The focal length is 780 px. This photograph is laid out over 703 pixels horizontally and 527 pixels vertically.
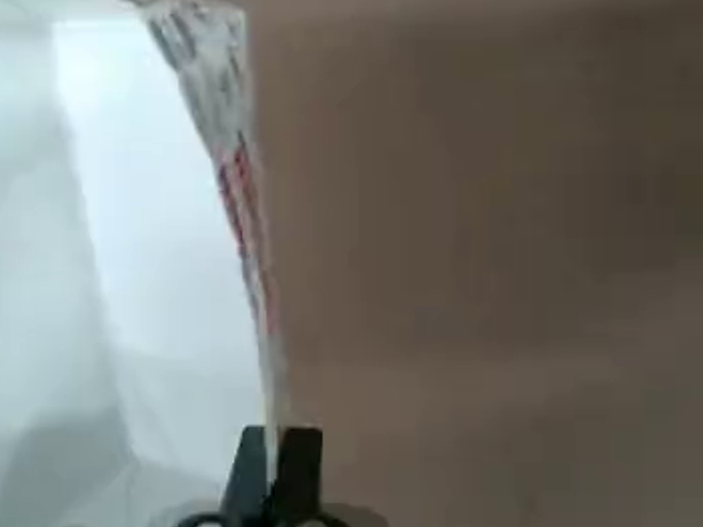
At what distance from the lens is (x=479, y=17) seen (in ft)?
0.83

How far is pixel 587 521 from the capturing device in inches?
12.46

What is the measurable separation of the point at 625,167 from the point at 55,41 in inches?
7.61

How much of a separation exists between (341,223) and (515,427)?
105 millimetres

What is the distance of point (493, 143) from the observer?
10.49 inches

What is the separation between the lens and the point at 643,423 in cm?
30.4

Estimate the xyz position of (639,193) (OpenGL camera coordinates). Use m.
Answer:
(0.101, 0.025, -0.275)

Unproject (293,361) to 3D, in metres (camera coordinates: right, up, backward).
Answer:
(-0.022, -0.036, -0.289)

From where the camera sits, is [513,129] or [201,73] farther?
[513,129]

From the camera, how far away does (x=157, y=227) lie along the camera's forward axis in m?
0.18

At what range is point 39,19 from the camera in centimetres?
16.1

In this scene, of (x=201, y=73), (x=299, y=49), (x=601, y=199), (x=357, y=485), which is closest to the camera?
(x=201, y=73)

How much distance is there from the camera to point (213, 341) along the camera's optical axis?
0.590ft

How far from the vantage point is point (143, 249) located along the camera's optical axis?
178mm

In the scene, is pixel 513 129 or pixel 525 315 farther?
pixel 525 315

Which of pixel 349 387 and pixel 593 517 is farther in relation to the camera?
pixel 593 517

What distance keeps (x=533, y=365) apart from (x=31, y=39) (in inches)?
8.20

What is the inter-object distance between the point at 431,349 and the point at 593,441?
0.246 ft

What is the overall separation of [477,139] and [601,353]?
0.311ft

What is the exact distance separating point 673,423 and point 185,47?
249mm

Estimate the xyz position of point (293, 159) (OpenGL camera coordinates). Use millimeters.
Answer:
(-20, 36, -265)

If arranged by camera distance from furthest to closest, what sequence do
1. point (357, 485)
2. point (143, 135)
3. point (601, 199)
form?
point (357, 485), point (601, 199), point (143, 135)

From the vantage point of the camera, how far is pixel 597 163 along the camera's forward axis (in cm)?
27.1
